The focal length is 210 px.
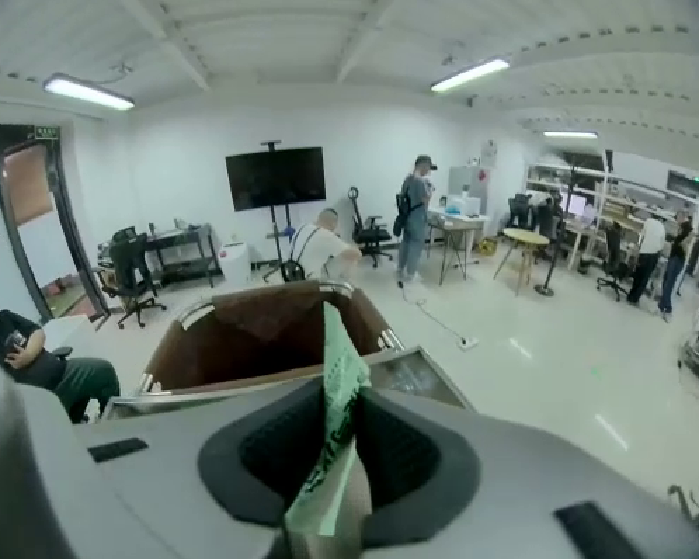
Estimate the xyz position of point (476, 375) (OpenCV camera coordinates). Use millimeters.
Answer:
(978, 739, 1421)

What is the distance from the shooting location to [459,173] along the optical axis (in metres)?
3.171

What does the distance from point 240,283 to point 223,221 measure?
97.6 centimetres

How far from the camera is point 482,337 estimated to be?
1.745 meters

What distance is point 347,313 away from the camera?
0.517 metres

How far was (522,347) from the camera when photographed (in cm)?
156.1

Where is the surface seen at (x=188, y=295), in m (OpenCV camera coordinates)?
(-2.282, 0.242, 2.548)

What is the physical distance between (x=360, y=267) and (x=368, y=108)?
241.1 centimetres

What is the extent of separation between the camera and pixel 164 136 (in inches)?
77.79

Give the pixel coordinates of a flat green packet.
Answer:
(336, 431)

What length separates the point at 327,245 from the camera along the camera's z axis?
190.4 centimetres

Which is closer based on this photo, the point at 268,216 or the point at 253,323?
the point at 253,323

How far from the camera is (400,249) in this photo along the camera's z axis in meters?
2.766

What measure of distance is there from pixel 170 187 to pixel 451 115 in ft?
15.243

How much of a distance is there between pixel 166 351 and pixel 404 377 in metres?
0.432

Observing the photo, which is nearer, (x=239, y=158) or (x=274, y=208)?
(x=239, y=158)

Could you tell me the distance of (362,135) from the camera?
2.754 meters

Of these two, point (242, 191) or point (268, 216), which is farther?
point (268, 216)
